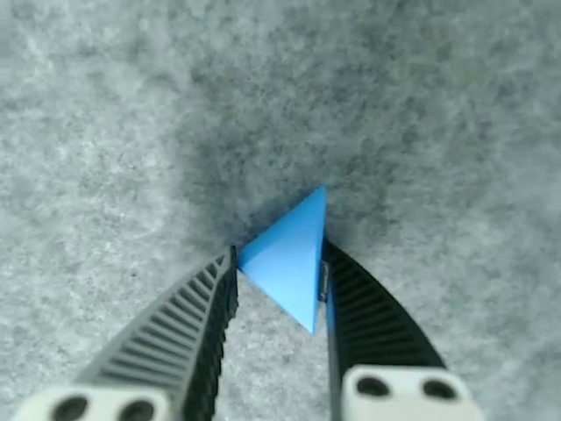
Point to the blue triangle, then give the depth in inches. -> (294, 254), 4 inches
